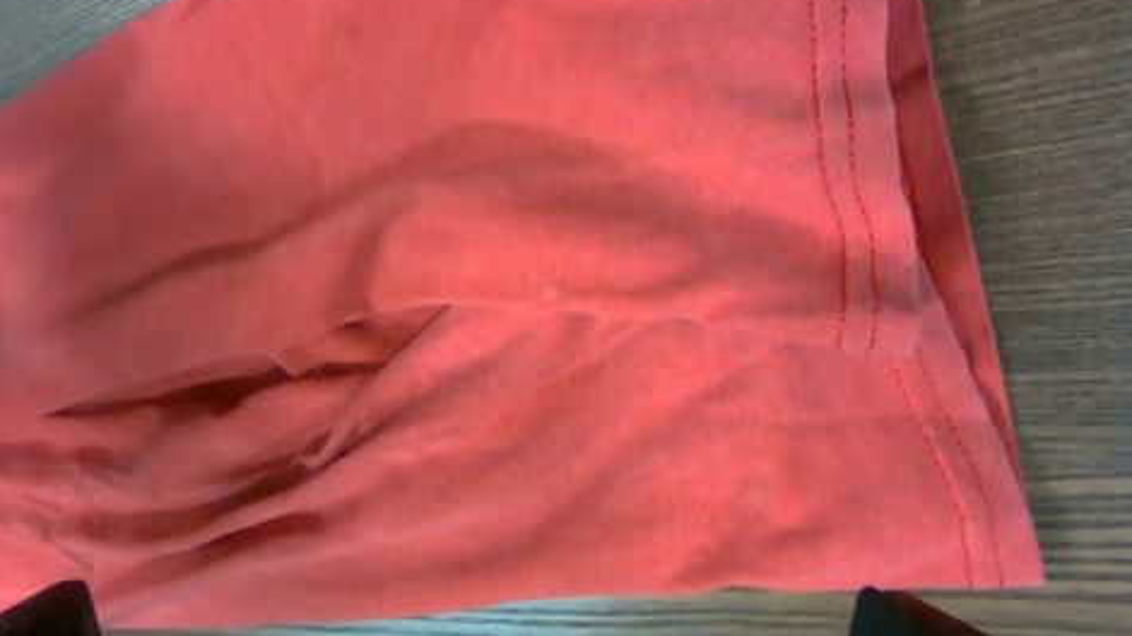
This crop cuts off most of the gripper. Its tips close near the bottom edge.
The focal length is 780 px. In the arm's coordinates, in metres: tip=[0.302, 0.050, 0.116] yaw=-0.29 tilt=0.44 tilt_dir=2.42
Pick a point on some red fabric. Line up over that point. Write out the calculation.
Red fabric: at (432, 299)
Going straight down, the gripper lands at: (680, 365)
Gap right in the picture: about -0.070 m
Gap up in the picture: about 0.013 m
Picture right, in the arm's axes = (cos(yaw), sin(yaw)) = (cos(-0.29), sin(-0.29)) = (0.958, -0.286)
Picture up, in the arm's axes = (-sin(yaw), cos(yaw)) = (0.286, 0.958)
Move = gap right * picture right + gap up * picture up = -0.070 * (0.958, -0.286) + 0.013 * (0.286, 0.958) = (-0.063, 0.032) m
New position = tip + move = (0.302, 0.050) + (-0.063, 0.032) = (0.239, 0.082) m
Length of the move = sqrt((-0.063)^2 + 0.032^2) = 0.071 m
Lined up already (within 0.02 m)? 0.071 >= 0.02, so no
